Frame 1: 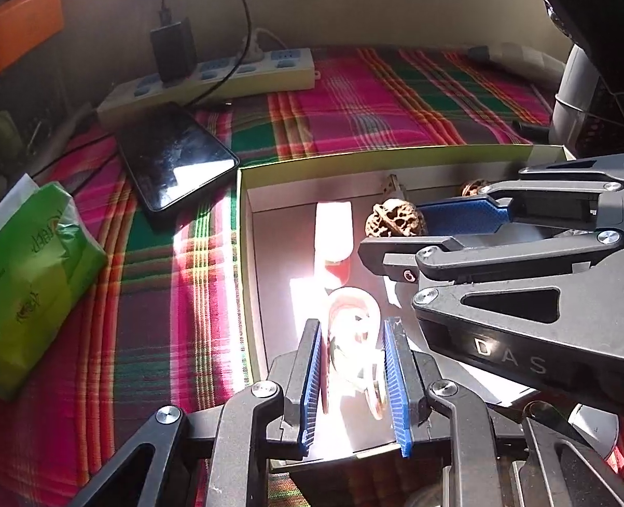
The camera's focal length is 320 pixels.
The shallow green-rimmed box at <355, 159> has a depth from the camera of 17.5 centimetres.
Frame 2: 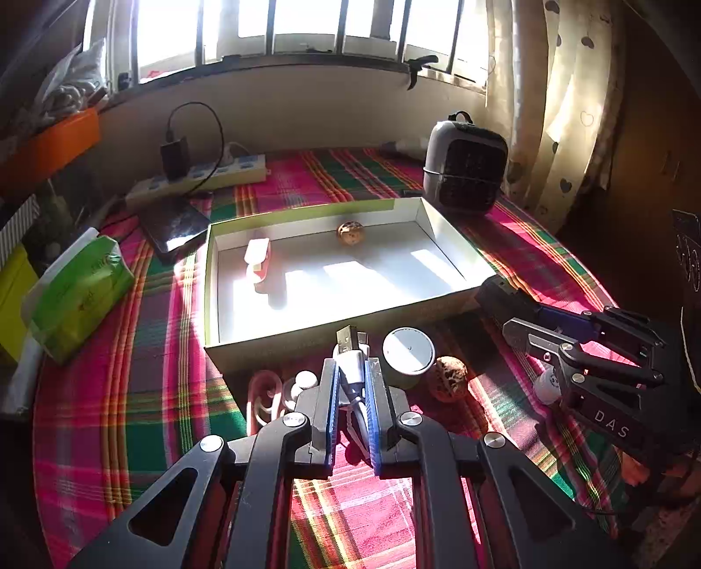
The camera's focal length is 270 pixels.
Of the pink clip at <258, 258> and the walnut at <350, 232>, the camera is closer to the pink clip.
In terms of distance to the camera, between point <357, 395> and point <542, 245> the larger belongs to point <542, 245>.
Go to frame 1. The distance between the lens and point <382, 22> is 37.3 centimetres.
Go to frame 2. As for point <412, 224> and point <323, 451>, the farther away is point <412, 224>.
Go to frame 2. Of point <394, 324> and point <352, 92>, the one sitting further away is point <352, 92>.
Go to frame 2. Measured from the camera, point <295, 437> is 7.0 centimetres away.
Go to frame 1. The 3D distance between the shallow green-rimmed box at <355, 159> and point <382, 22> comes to 35.6 centimetres.
